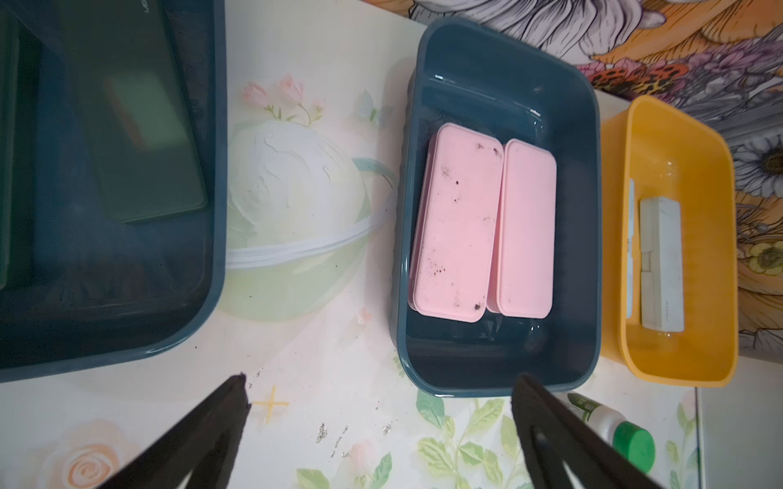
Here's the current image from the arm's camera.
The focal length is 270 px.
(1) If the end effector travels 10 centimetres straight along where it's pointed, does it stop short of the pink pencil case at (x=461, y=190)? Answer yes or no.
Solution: yes
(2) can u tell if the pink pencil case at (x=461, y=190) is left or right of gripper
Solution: right
